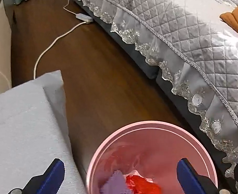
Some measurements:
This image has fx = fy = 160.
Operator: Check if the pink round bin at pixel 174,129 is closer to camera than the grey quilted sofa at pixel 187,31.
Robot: yes
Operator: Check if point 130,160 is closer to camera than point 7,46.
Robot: yes
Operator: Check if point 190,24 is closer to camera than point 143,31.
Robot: yes
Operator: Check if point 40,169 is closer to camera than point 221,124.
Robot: yes
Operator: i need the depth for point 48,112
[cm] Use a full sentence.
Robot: Point 48,112 is at a depth of 25.9 centimeters.
